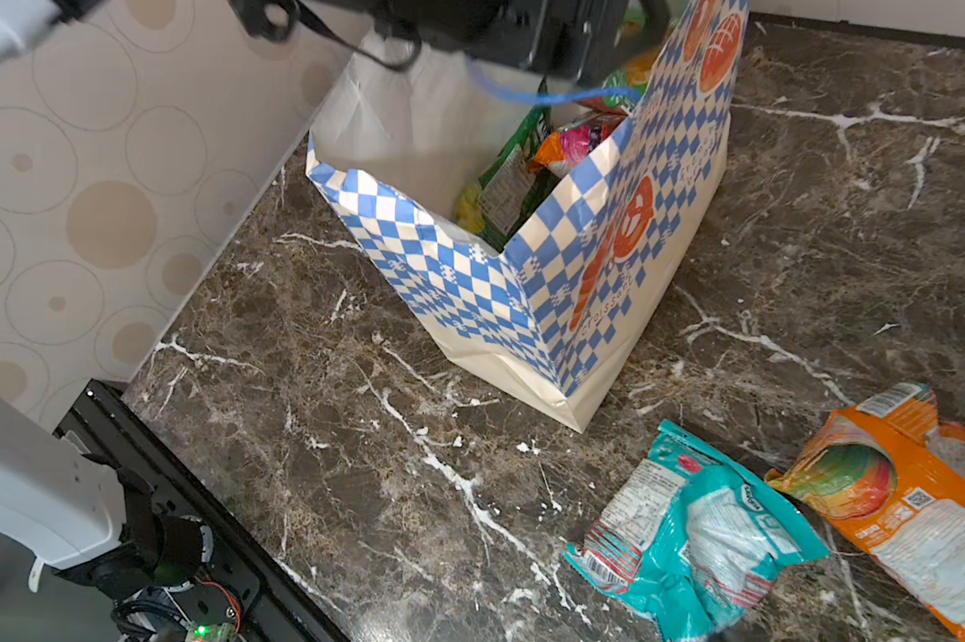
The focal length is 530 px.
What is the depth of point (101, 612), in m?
0.575
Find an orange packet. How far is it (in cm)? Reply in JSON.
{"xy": [964, 507], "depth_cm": 31.5}
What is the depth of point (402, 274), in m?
0.362
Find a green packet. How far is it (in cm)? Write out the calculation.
Pixel: (695, 537)
Edge pixels: (625, 604), (757, 477)
Span in the image = √((757 - 625)² + (604 - 477)²) = 183 px
Real span ≈ 12.7 cm
Distance = focal length · real span / span in the image = 530 · 12.7 / 183 = 36.8 cm
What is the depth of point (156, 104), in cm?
65.3
